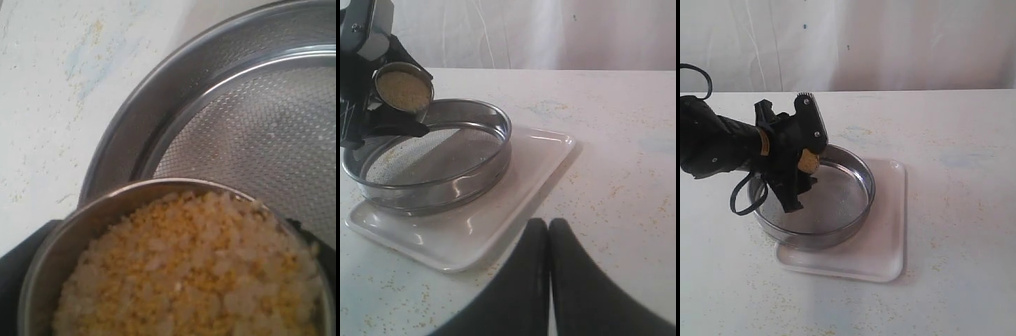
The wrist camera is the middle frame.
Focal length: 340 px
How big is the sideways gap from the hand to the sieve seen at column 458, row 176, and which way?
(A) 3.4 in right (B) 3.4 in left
(B)
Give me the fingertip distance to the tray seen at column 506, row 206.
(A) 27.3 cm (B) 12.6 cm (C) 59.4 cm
(A)
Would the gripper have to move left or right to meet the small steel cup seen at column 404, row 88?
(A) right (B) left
(B)
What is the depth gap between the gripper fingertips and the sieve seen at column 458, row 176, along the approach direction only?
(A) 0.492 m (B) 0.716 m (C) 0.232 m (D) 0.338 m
(C)
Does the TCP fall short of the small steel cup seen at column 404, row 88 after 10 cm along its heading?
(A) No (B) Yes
(B)
